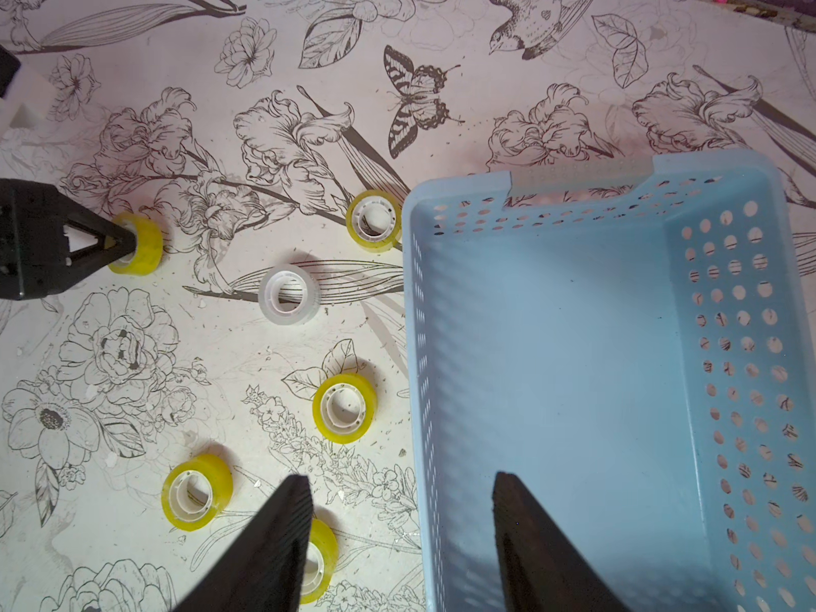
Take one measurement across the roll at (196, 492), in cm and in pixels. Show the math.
Actual span ≈ 4.7 cm
Opposite edges: (174, 469), (217, 513)
Apparent span = √((217 - 174)² + (513 - 469)²) = 62 px
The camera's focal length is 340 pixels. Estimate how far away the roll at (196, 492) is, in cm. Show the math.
Depth = focal length · actual span / apparent span = 340 · 4.7 / 62 = 25.8 cm
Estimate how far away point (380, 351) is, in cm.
28.2
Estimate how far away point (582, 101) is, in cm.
28.7
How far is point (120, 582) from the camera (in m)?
0.284
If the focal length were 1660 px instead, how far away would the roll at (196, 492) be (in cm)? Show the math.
Depth = focal length · actual span / apparent span = 1660 · 4.7 / 62 = 125.8 cm
